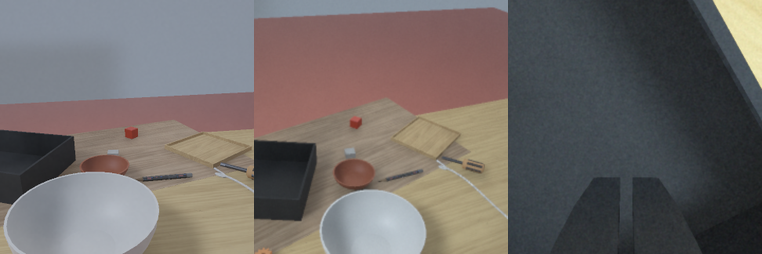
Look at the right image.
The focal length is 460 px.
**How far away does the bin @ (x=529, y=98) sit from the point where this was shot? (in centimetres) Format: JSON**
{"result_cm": 19.3}

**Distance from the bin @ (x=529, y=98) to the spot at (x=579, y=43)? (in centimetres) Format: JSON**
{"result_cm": 3.3}

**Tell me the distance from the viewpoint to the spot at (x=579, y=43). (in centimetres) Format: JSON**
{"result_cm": 18.3}

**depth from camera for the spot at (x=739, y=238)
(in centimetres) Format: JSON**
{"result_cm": 21.3}

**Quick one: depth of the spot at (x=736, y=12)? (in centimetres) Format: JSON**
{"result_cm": 18.3}

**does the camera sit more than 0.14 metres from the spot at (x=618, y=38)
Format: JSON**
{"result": true}

